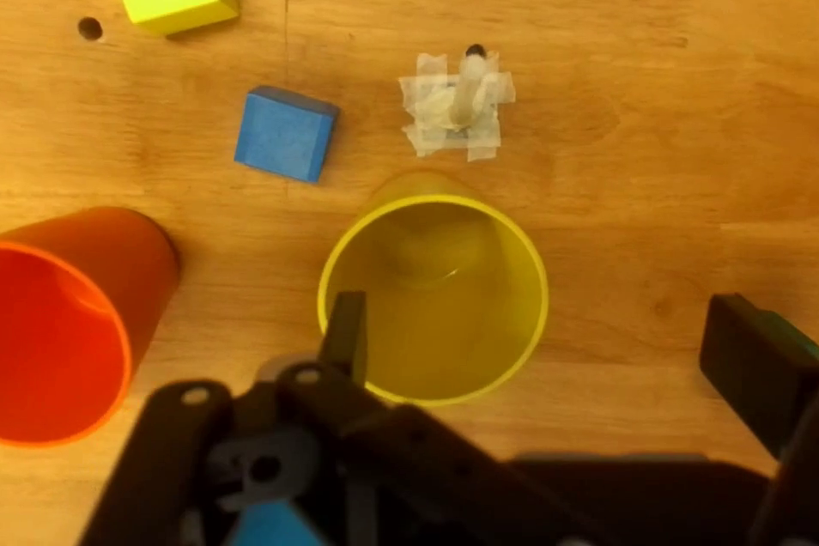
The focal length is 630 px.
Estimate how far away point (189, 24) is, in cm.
25.3
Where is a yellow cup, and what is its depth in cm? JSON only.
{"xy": [440, 259], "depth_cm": 29.8}
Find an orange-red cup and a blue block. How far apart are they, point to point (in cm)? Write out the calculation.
Orange-red cup: pixel (32, 306), depth ~ 27.4 cm
Blue block: pixel (288, 122), depth ~ 24.7 cm
Gap across the image ~ 13.9 cm
Depth gap = 27.4 - 24.7 = 2.7 cm
Total distance = sqrt(gap across the image**2 + depth gap**2) = sqrt(13.9**2 + 2.7**2) = 14.2 cm
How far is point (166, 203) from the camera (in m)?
0.287
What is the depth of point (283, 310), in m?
0.306
